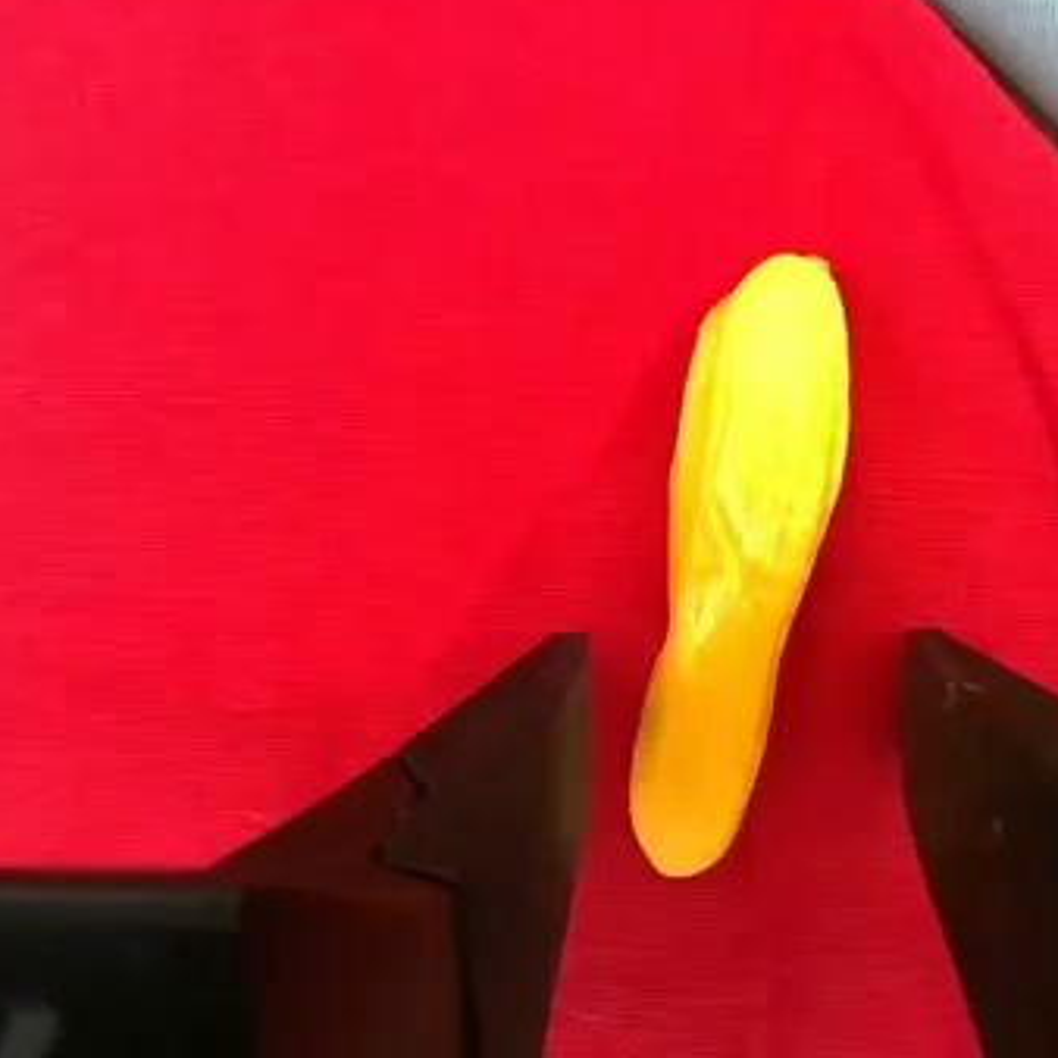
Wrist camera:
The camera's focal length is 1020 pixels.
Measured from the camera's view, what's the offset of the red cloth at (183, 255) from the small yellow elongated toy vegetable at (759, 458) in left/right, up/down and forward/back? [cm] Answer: left 6.3 cm, up 2.3 cm, forward 1.2 cm
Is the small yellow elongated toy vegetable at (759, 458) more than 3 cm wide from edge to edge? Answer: no
